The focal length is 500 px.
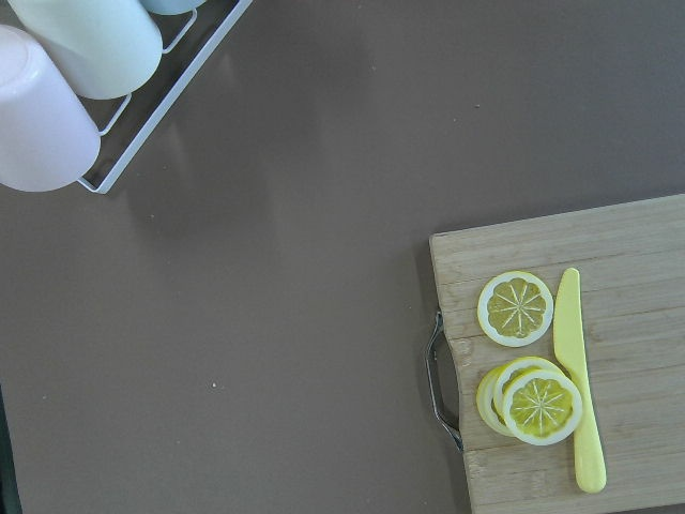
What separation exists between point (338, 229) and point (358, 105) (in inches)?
4.09

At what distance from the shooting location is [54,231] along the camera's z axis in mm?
428

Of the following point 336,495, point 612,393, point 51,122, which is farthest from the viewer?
point 336,495

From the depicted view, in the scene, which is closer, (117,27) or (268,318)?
(117,27)

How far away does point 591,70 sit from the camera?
40.0 centimetres

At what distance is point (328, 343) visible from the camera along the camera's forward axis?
0.41 m

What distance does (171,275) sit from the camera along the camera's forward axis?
422 mm

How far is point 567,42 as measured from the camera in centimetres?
40.1

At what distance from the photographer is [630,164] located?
1.305 ft

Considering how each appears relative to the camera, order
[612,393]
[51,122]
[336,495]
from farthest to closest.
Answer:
[336,495]
[612,393]
[51,122]

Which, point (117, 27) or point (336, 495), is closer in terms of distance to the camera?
point (117, 27)

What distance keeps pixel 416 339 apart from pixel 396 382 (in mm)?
39

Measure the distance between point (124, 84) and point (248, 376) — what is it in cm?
24.1

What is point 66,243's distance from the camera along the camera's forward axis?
1.403 ft

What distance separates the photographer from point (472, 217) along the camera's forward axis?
406mm

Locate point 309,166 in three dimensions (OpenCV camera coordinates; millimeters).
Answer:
(-28, -78, 414)

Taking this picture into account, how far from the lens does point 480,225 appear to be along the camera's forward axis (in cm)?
40.6

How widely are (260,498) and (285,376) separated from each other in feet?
0.34

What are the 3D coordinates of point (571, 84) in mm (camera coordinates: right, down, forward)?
(184, -142, 401)

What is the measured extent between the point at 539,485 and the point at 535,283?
6.26 inches

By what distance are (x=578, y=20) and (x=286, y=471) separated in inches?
17.31

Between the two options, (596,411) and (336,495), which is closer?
(596,411)

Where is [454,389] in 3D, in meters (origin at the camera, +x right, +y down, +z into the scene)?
(0.091, 0.106, 0.407)
